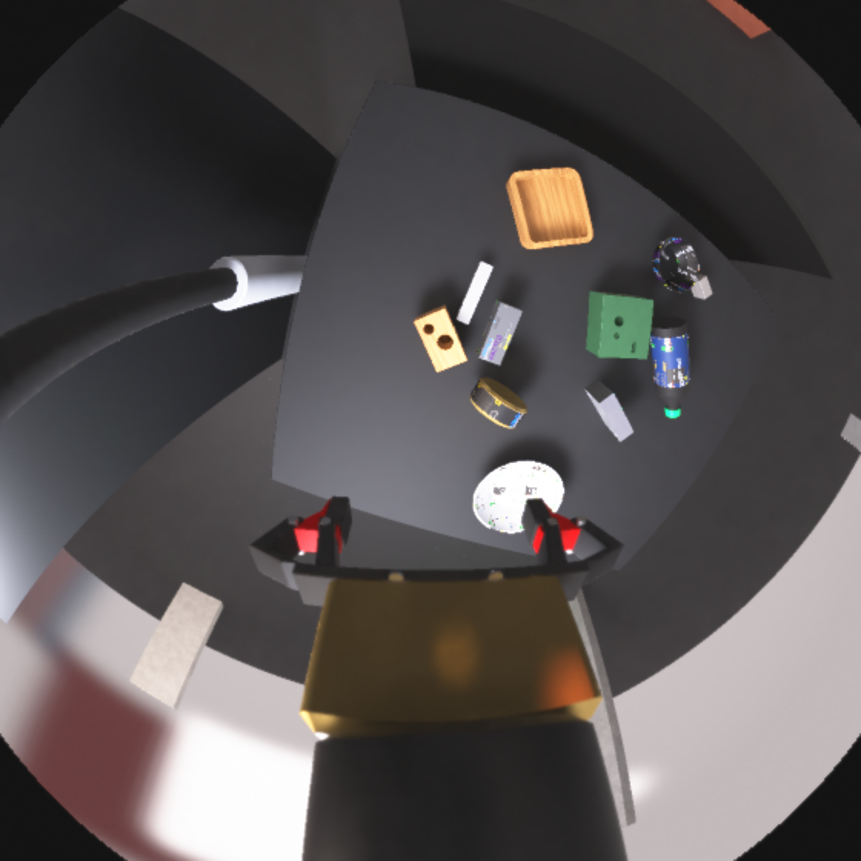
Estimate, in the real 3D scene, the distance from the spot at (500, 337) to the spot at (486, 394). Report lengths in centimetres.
8.1 cm
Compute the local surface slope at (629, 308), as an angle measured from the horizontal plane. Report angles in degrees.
1°
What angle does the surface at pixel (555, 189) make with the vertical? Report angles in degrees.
90°
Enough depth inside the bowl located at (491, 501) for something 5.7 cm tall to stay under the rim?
nope
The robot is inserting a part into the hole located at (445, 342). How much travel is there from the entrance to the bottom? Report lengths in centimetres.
4.2 cm
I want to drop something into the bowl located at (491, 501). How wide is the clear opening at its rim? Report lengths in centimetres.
16.0 cm
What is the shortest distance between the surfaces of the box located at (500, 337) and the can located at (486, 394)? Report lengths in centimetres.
2.8 cm
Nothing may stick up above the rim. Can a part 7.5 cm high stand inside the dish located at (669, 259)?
nope
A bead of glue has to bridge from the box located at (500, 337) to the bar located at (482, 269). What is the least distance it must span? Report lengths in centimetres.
2.5 cm
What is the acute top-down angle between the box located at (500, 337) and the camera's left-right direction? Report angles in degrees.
72°
